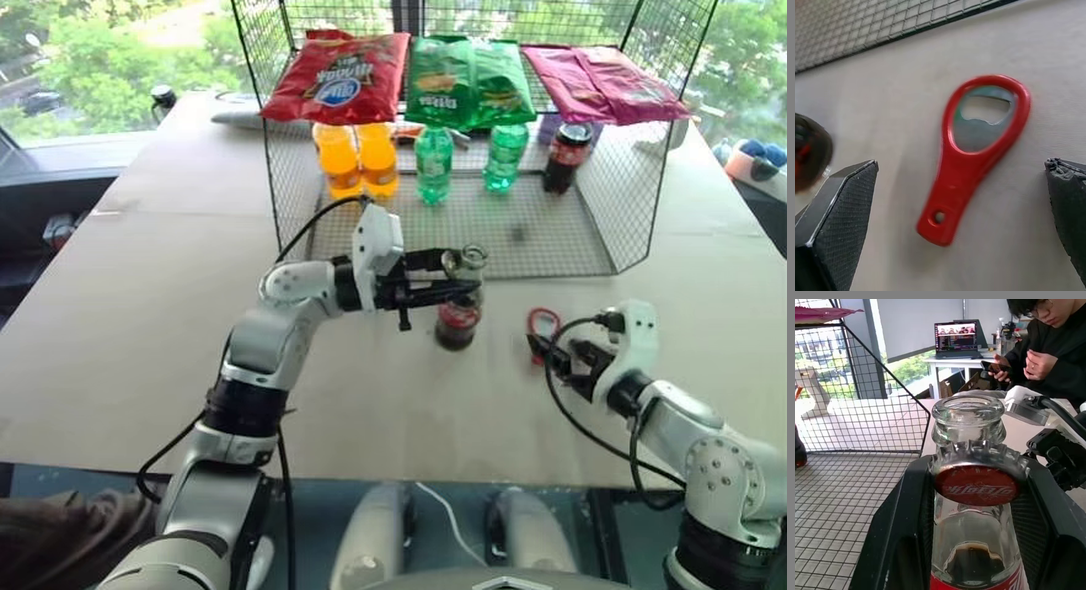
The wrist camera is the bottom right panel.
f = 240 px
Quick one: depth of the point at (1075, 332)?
~81.2 cm
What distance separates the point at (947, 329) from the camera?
~169.4 cm
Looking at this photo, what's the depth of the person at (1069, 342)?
~82.4 cm
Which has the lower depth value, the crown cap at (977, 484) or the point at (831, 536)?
The crown cap at (977, 484)
